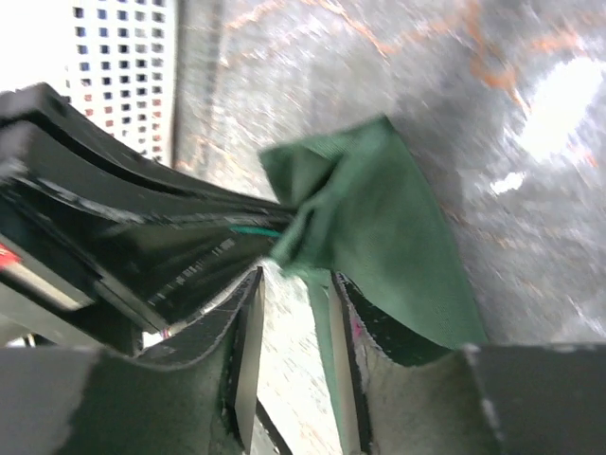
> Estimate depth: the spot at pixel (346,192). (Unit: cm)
Approximately 15.9 cm
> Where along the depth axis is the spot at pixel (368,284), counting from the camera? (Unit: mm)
Approximately 170 mm
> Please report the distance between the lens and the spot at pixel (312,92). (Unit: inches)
Approximately 7.4 in
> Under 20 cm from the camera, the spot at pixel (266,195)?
No
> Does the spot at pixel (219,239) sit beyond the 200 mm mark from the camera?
No
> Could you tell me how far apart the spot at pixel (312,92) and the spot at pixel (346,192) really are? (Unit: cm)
Approximately 6.3 cm
